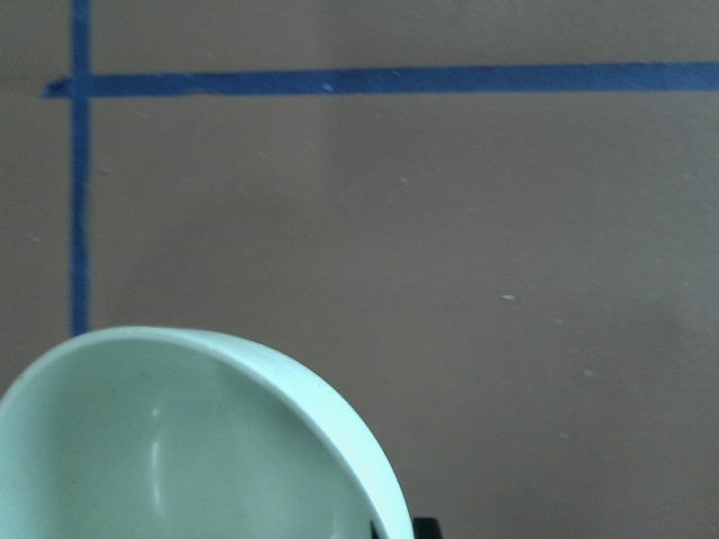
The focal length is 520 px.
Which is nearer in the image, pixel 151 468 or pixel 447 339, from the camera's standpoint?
pixel 151 468

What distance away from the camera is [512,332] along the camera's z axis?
0.201 metres

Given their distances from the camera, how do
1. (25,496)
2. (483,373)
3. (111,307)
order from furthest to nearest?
(111,307) > (483,373) > (25,496)

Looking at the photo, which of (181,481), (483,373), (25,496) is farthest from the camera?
(483,373)

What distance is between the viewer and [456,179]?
0.202 m

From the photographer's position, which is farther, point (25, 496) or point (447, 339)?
point (447, 339)

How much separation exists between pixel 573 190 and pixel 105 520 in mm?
203

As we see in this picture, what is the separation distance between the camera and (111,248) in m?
0.230

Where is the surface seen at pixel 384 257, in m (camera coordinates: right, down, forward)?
(0.010, -0.004, 0.208)

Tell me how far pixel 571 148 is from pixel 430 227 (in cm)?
6.0

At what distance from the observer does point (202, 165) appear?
8.70 inches

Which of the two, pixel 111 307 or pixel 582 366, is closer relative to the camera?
pixel 582 366

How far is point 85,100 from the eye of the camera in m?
0.230

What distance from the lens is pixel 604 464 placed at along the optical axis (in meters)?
0.196

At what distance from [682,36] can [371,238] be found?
0.442 feet

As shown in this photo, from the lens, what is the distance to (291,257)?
0.215 m

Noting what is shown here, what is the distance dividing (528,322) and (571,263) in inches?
1.08

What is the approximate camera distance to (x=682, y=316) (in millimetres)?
190

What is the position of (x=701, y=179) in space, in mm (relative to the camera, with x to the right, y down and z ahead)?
(123, -32, 187)

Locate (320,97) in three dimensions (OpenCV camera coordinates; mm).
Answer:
(-16, -69, 211)

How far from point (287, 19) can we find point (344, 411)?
0.514 ft

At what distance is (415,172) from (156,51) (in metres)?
0.124

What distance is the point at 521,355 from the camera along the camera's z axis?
0.200 metres
